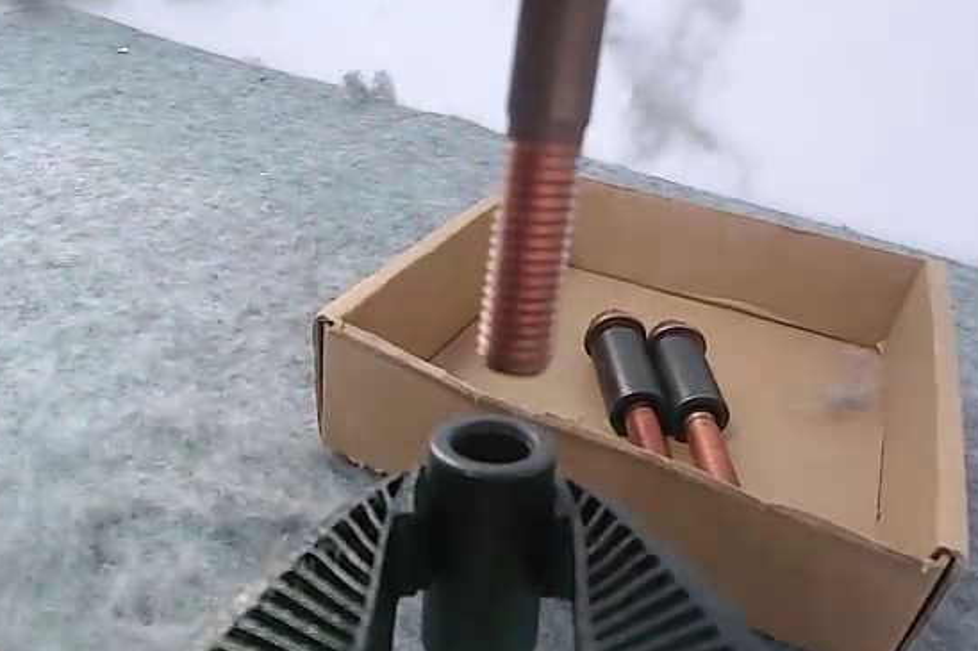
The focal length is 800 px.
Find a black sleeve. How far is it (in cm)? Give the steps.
Location: (484, 537)
Edge pixels: (418, 549), (559, 541)
Span in pixels = √((559 − 418)² + (549 − 541)²) = 141 px
Real span ≈ 2.1 cm
Distance = focal length × real span / span in pixels = 800 × 2.1 / 141 = 11.9 cm
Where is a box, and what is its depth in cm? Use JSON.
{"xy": [919, 366], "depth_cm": 23.9}
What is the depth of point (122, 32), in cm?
59.0
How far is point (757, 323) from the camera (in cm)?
31.0
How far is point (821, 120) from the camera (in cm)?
40.3
